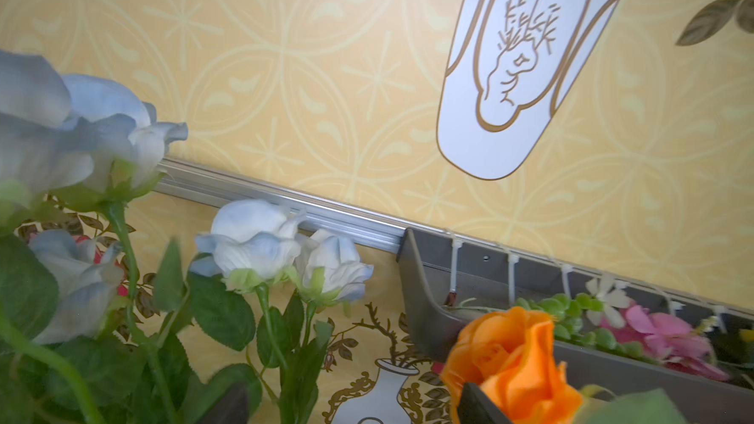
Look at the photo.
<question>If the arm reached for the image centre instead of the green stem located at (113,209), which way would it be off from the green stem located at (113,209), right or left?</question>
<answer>Right</answer>
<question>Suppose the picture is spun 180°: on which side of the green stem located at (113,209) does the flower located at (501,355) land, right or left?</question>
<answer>Left</answer>
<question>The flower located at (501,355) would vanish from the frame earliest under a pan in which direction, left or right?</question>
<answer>Left</answer>
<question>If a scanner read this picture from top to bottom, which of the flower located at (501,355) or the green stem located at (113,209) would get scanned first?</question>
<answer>The green stem</answer>
